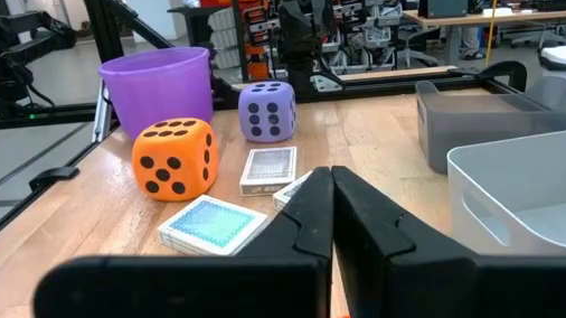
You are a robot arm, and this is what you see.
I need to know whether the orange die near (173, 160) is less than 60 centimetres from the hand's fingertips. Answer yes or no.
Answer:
Yes.
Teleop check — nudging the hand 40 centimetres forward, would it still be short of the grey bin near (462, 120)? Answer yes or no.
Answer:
No.
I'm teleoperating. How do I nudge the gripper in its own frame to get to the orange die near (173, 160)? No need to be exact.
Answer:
Left: 6 inches, down: 5 inches, forward: 11 inches.
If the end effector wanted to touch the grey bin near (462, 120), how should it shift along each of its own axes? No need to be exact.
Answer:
Right: 7 inches, down: 4 inches, forward: 11 inches.
